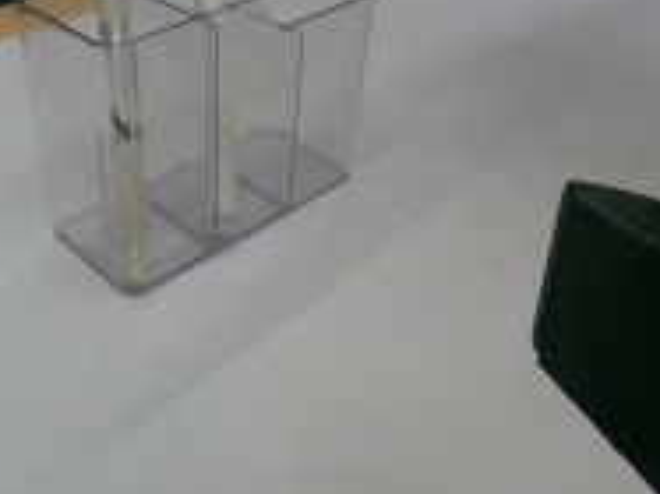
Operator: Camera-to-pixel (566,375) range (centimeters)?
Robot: 10.5 cm
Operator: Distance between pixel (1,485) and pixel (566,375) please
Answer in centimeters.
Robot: 17.6 cm
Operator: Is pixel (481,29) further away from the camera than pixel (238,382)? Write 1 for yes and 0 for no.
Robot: 1
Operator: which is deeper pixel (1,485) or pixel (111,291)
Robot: pixel (111,291)
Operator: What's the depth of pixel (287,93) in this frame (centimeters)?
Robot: 29.2 cm
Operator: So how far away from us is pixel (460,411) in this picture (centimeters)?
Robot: 25.8 cm
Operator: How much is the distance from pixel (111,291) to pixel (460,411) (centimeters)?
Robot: 13.3 cm
